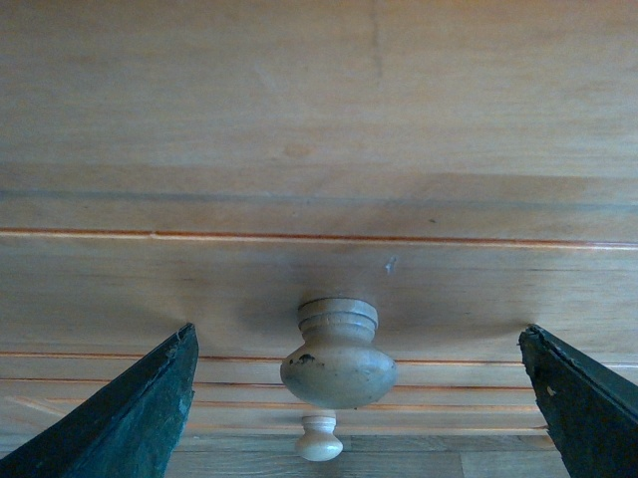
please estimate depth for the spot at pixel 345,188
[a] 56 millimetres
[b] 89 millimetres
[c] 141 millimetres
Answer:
a
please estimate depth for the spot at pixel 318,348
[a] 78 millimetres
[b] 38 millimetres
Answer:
a
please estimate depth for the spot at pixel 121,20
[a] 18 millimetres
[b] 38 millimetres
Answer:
b
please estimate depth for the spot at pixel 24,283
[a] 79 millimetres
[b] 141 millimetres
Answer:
a
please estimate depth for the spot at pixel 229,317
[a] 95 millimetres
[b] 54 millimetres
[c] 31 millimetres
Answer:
a
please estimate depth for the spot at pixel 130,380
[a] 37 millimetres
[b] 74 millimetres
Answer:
b
